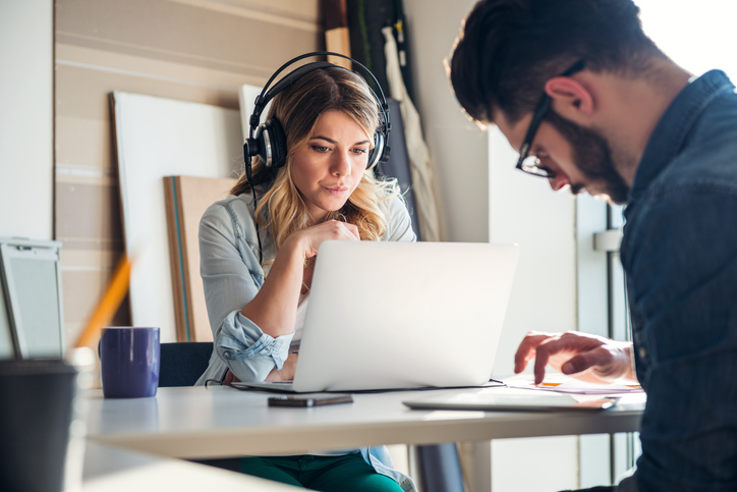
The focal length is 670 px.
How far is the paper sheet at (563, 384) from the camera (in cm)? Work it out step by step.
Edge pixels: (508, 377), (642, 391)
Actual size ≈ 23.2 cm
Size in the image = √((642 − 508)² + (391 − 377)²) = 135 px
Distance from the camera = focal length × actual size ÷ size in the image = 670 × 23.2 ÷ 135 = 115.1 cm
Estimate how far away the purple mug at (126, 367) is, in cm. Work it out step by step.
Edge pixels: (129, 326), (129, 398)
Actual size ≈ 11.0 cm
Size in the image = 398 − 326 = 72 px
Distance from the camera = focal length × actual size ÷ size in the image = 670 × 11.0 ÷ 72 = 102.4 cm
